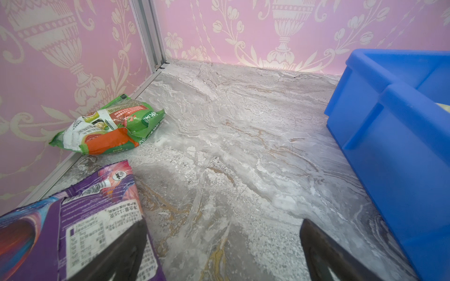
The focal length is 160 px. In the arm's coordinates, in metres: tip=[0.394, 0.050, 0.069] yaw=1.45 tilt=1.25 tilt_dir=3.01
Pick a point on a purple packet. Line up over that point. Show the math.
Purple packet: at (80, 219)
Going straight down, the gripper lands at: (219, 252)
Error right in the picture ≈ -0.109 m
Error up in the picture ≈ 0.015 m
Picture right, in the arm's axes = (cos(yaw), sin(yaw)) = (cos(1.45), sin(1.45)) = (0.121, 0.993)
Picture up, in the arm's axes = (-sin(yaw), cos(yaw)) = (-0.993, 0.121)
Move = error right * picture right + error up * picture up = -0.109 * (0.121, 0.993) + 0.015 * (-0.993, 0.121) = (-0.028, -0.106) m
Goal = tip + move = (0.394, 0.050) + (-0.028, -0.106) = (0.366, -0.056) m
Distance to move = sqrt((-0.028)^2 + (-0.106)^2) = 0.110 m
Lined up to begin with (within 0.02 m)? 0.110 >= 0.02, so no
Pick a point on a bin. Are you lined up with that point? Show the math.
Bin: at (394, 122)
Going straight down, the gripper lands at: (219, 252)
Error right in the picture ≈ 0.146 m
Error up in the picture ≈ 0.071 m
Picture right, in the arm's axes = (cos(yaw), sin(yaw)) = (cos(1.45), sin(1.45)) = (0.121, 0.993)
Picture up, in the arm's axes = (-sin(yaw), cos(yaw)) = (-0.993, 0.121)
Move = error right * picture right + error up * picture up = 0.146 * (0.121, 0.993) + 0.071 * (-0.993, 0.121) = (-0.053, 0.154) m
Goal = tip + move = (0.394, 0.050) + (-0.053, 0.154) = (0.341, 0.204) m
Distance to move = sqrt((-0.053)^2 + 0.154^2) = 0.163 m
Lined up (within 0.02 m)? 0.163 >= 0.02, so no
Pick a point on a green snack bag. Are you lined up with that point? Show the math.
Green snack bag: at (109, 126)
Going straight down, the gripper lands at: (219, 252)
Error right in the picture ≈ -0.144 m
Error up in the picture ≈ 0.126 m
Picture right, in the arm's axes = (cos(yaw), sin(yaw)) = (cos(1.45), sin(1.45)) = (0.121, 0.993)
Picture up, in the arm's axes = (-sin(yaw), cos(yaw)) = (-0.993, 0.121)
Move = error right * picture right + error up * picture up = -0.144 * (0.121, 0.993) + 0.126 * (-0.993, 0.121) = (-0.143, -0.128) m
Goal = tip + move = (0.394, 0.050) + (-0.143, -0.128) = (0.251, -0.078) m
Distance to move = sqrt((-0.143)^2 + (-0.128)^2) = 0.192 m
Lined up (within 0.02 m)? 0.192 >= 0.02, so no
